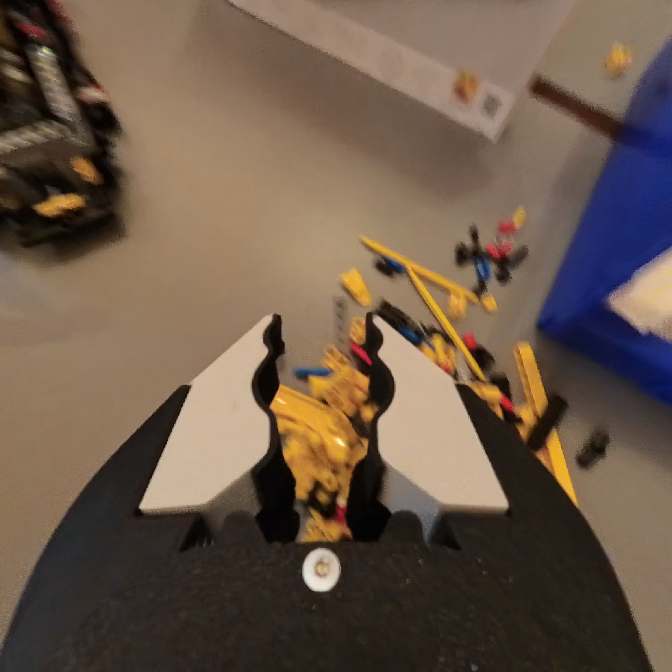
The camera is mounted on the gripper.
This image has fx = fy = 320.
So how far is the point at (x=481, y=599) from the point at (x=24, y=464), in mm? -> Around 238mm, point to point.
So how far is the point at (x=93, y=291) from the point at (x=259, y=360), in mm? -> Around 169mm, point to point.
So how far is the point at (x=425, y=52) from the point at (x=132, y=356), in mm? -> Around 289mm, point to point.
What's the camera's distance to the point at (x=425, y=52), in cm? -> About 23.9cm from the camera.
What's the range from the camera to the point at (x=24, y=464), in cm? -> Depth: 17.1cm.
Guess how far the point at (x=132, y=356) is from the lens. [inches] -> Its depth is about 7.6in.
